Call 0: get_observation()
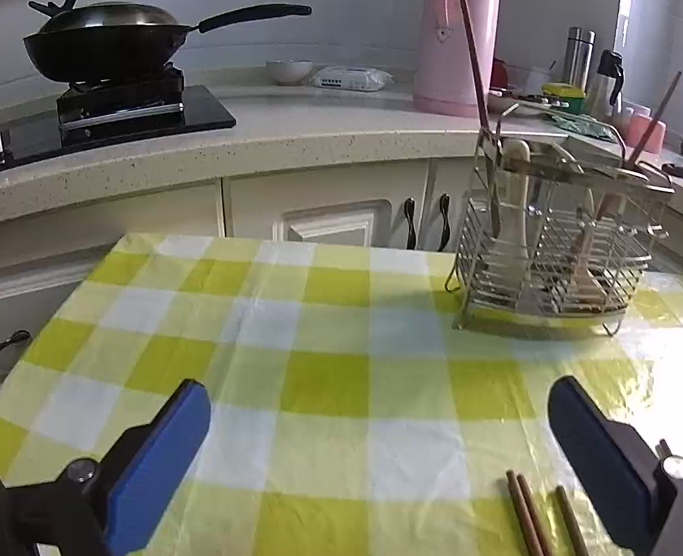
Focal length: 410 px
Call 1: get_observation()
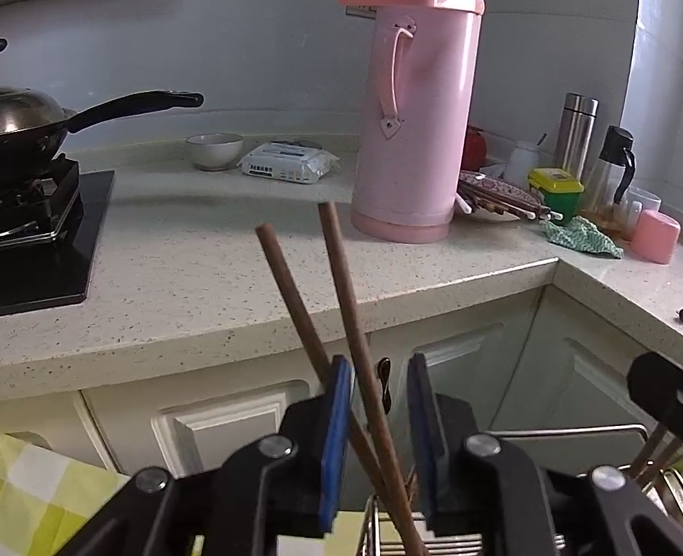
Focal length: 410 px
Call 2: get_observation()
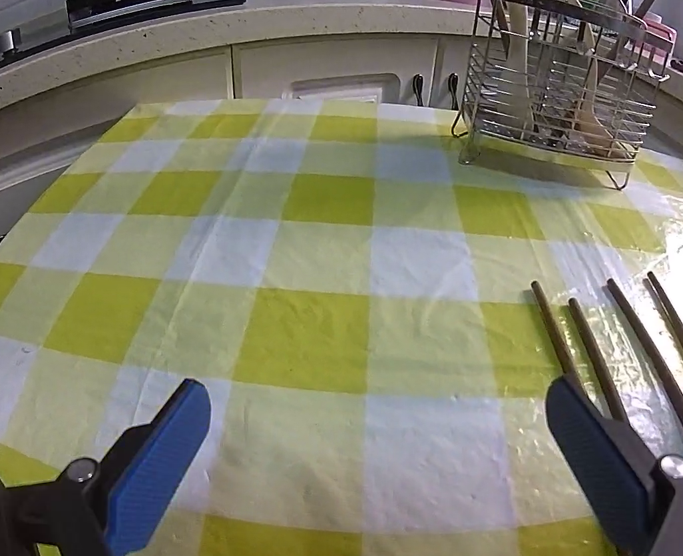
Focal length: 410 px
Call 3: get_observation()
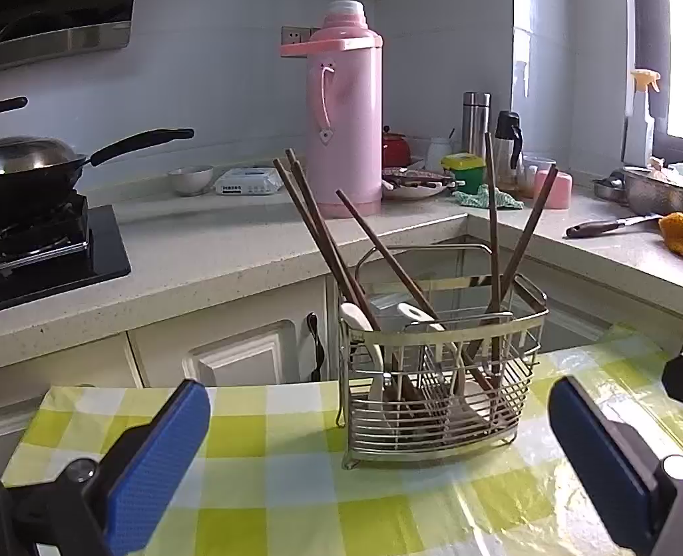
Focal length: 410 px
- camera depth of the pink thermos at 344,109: 61.6 cm
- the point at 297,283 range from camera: 57.9 cm
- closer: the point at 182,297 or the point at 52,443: The point at 52,443
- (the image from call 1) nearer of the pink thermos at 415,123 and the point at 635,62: The pink thermos at 415,123
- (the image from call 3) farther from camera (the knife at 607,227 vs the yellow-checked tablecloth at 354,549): The knife
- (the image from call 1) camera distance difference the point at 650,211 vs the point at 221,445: 12.0 cm
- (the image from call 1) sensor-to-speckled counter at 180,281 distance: 37.8 cm
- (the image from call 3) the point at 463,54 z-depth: 88.0 cm
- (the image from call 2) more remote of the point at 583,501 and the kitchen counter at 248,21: The kitchen counter at 248,21
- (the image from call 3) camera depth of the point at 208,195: 88.3 cm
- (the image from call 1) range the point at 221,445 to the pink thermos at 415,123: 42.1 cm
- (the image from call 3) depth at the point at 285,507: 29.3 cm
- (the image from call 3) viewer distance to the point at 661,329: 46.2 cm
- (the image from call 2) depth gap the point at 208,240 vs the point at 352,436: 8.4 cm
